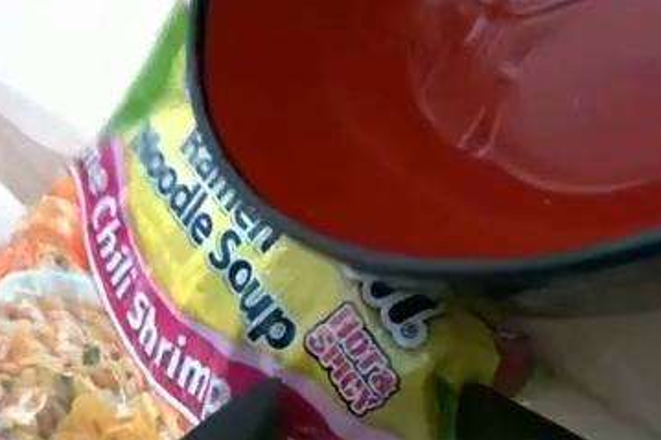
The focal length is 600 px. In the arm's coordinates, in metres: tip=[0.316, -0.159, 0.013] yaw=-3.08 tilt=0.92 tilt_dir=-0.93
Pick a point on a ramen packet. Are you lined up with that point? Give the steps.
Ramen packet: pixel (146, 302)
Spot straight below the gripper: (374, 406)
Offset right in the image ≈ -0.047 m
Offset up in the image ≈ 0.026 m
Image right, in the arm's axes = (cos(yaw), sin(yaw)) = (cos(-3.08), sin(-3.08)) = (-0.998, -0.062)
Image up, in the arm's axes = (-sin(yaw), cos(yaw)) = (0.062, -0.998)
Move = offset right * image right + offset up * image up = -0.047 * (-0.998, -0.062) + 0.026 * (0.062, -0.998) = (0.049, -0.023) m
New position = tip + move = (0.316, -0.159) + (0.049, -0.023) = (0.365, -0.182) m
Distance to move = sqrt(0.049^2 + (-0.023)^2) = 0.054 m
Lined up (within 0.02 m)? 0.054 >= 0.02, so no
